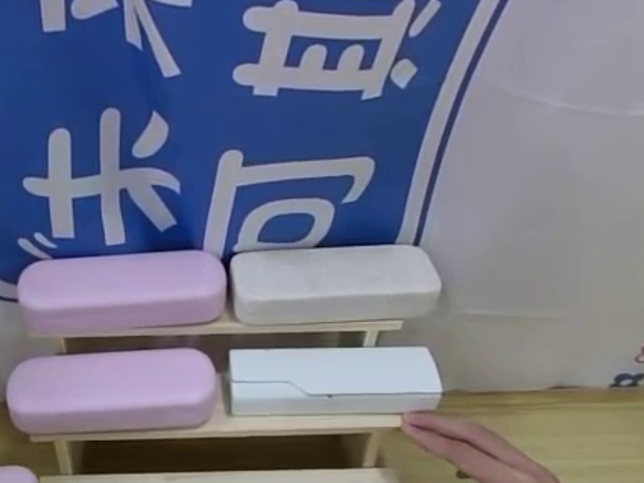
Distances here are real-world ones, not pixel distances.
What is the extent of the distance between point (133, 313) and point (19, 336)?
14.4 cm

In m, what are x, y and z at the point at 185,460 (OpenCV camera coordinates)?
(-0.129, 0.236, 0.680)

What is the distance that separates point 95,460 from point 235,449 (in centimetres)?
13.4

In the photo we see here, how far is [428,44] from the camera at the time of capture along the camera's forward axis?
1.687 ft

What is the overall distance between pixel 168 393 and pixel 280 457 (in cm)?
20.0

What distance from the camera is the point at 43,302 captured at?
51.5 cm

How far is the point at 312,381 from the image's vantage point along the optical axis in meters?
0.56

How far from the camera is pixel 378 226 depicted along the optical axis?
0.63 meters

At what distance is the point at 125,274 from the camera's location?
0.56 meters

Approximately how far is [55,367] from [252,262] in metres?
0.18

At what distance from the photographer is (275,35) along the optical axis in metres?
0.45

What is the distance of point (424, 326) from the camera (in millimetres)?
683

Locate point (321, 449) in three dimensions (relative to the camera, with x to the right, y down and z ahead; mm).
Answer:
(1, 222, 697)

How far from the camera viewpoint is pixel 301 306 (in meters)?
0.57

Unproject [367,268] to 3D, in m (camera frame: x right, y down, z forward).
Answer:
(0.035, 0.024, 0.597)

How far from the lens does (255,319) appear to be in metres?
0.57
